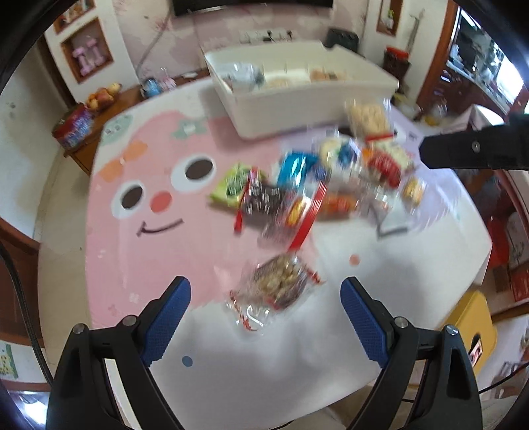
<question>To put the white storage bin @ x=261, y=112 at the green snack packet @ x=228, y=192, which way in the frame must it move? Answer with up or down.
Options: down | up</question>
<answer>down</answer>
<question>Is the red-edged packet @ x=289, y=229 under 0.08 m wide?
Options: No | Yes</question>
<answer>Yes</answer>
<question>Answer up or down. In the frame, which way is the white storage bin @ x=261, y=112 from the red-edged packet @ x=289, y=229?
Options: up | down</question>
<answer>up</answer>
